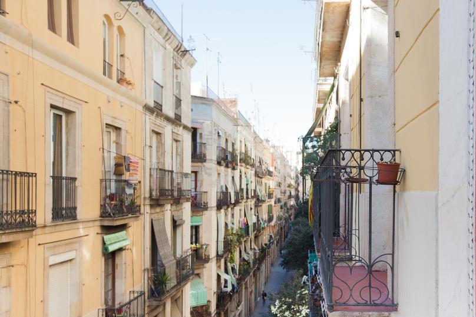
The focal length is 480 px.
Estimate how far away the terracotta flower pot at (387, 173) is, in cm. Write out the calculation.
Edge pixels: (377, 173), (399, 173)
Physical size ≈ 20.6 cm
Apparent size = 399 - 377 = 22 px
Depth = focal length * physical size / apparent size = 480 * 20.6 / 22 = 449.5 cm
